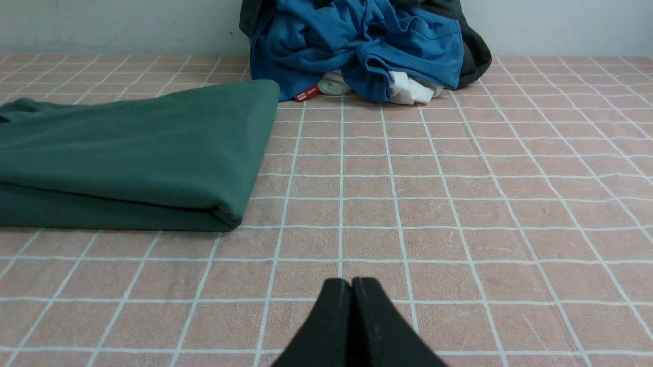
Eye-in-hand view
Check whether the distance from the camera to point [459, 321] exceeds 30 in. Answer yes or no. no
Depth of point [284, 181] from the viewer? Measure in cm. 44.3 cm
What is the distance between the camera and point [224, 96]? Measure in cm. 48.6 cm
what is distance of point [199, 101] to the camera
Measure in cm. 48.1 cm
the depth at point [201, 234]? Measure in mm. 376 mm
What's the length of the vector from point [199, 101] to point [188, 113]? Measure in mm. 26 mm
